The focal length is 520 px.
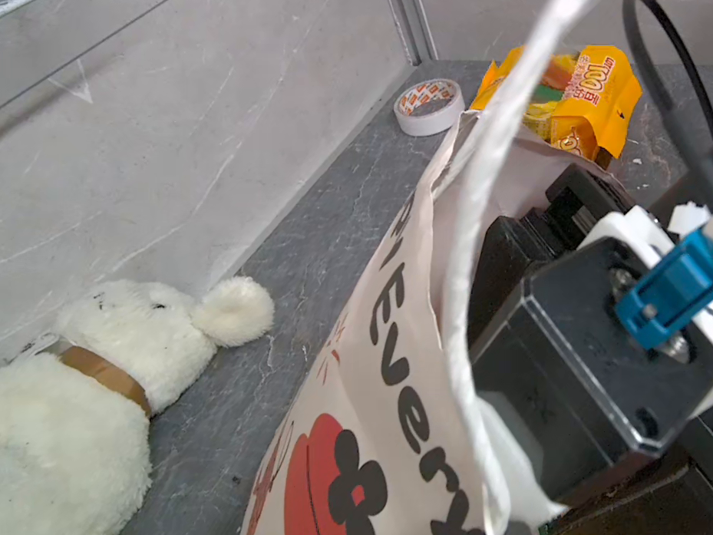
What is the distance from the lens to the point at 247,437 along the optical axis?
469 mm

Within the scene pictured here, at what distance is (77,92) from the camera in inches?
21.01

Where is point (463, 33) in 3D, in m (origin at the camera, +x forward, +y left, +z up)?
(0.793, -0.170, 0.344)

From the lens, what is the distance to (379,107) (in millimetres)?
761

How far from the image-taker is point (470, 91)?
0.701 m

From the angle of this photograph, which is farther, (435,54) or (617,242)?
(435,54)

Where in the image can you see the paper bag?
(401, 352)

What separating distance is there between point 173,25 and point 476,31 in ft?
1.392

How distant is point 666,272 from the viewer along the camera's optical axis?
83 millimetres

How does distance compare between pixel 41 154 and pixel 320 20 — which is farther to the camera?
pixel 320 20

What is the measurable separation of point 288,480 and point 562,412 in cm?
10.6

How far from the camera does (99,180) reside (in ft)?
1.831

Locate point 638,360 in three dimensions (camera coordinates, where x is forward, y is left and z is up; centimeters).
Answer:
(8.5, -5.2, -1.6)

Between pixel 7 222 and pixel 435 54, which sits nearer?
pixel 7 222

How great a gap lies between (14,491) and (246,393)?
158 millimetres

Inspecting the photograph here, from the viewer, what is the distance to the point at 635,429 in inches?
3.02

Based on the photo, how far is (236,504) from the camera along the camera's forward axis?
1.414ft

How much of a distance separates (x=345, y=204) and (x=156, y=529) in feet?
1.133
